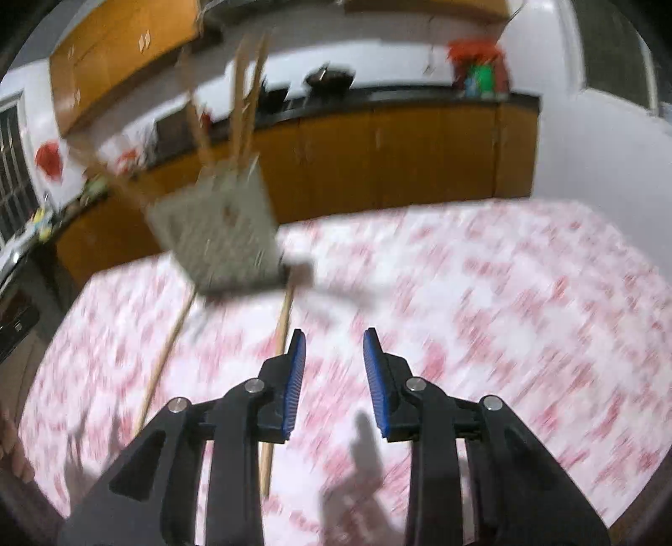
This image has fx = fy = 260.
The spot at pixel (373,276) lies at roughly 295 mm from the camera.
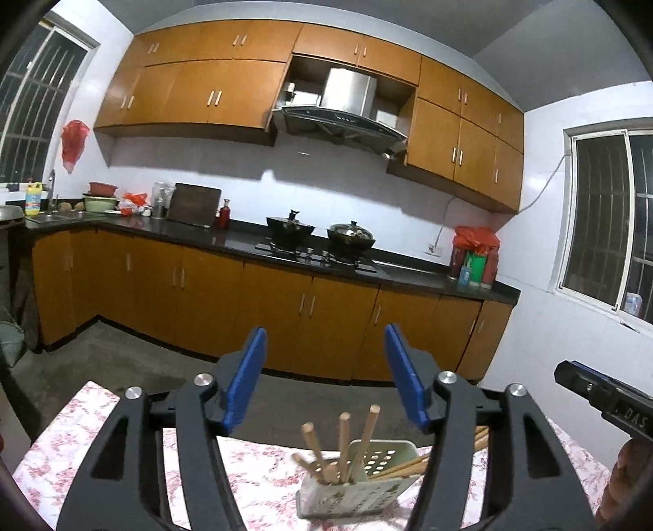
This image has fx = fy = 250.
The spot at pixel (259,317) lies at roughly 1358 mm from the camera.
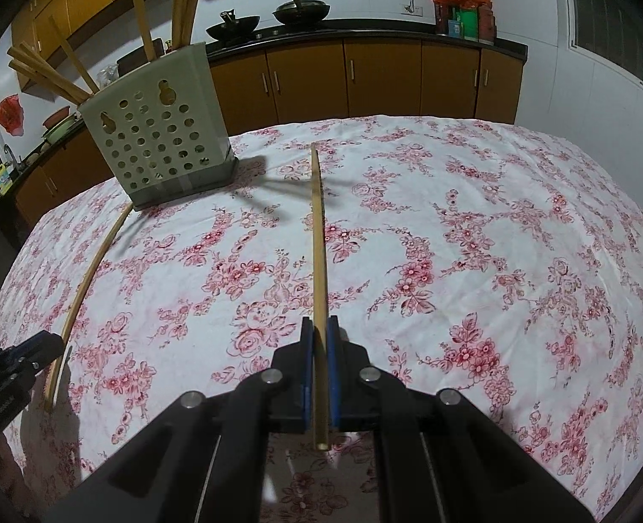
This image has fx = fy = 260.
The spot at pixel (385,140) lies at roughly 270 mm from the camera.
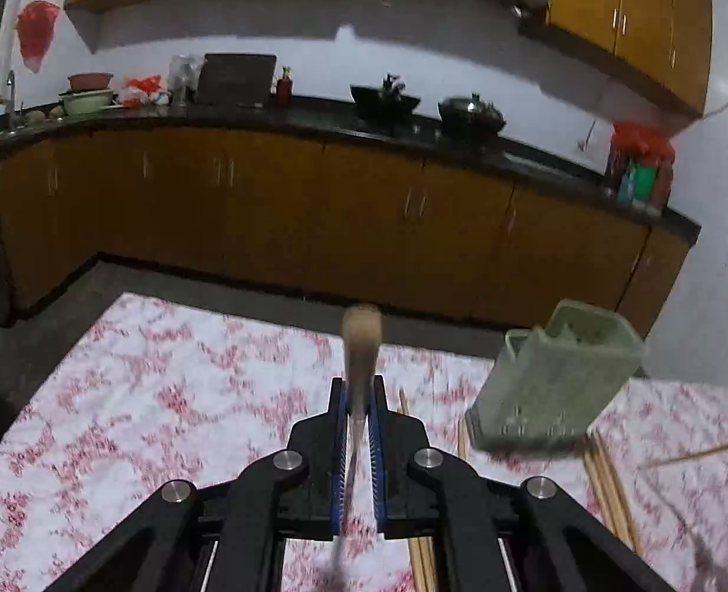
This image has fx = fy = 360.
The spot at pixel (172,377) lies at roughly 317 mm from the camera.
